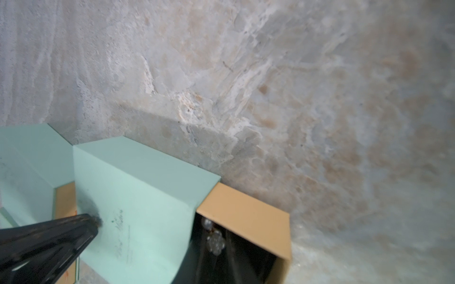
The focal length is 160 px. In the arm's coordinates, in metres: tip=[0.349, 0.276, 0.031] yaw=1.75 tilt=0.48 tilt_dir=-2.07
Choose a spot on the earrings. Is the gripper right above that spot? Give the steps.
Earrings: pixel (215, 241)
Going straight down, the gripper lands at: (218, 233)
Error right in the image ≈ 0.001 m
Error up in the image ≈ 0.000 m
Image right, in the arm's axes = (cos(yaw), sin(yaw)) = (cos(1.75), sin(1.75)) = (-0.178, 0.984)
Image up, in the arm's axes = (-sin(yaw), cos(yaw)) = (-0.984, -0.178)
Move = error right × image right + error up × image up = 0.001 × (-0.178, 0.984) + 0.000 × (-0.984, -0.178) = (0.000, 0.001) m
Target = tip + move = (0.349, 0.276) + (0.000, 0.001) = (0.349, 0.277) m
Length of the move = √(0.000² + 0.001²) = 0.001 m
Lined up (within 0.02 m)? 0.001 < 0.02, so yes
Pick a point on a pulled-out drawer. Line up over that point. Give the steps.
Pulled-out drawer: pixel (245, 211)
Going straight down, the gripper lands at: (218, 233)
Error right in the image ≈ 0.017 m
Error up in the image ≈ 0.018 m
Image right, in the arm's axes = (cos(yaw), sin(yaw)) = (cos(1.75), sin(1.75)) = (-0.178, 0.984)
Image up, in the arm's axes = (-sin(yaw), cos(yaw)) = (-0.984, -0.178)
Move = error right × image right + error up × image up = 0.017 × (-0.178, 0.984) + 0.018 × (-0.984, -0.178) = (-0.021, 0.014) m
Target = tip + move = (0.349, 0.276) + (-0.021, 0.014) = (0.328, 0.290) m
Length of the move = √((-0.021)² + 0.014²) = 0.025 m
Lined up before moving (within 0.02 m)? 0.025 ≥ 0.02, so no
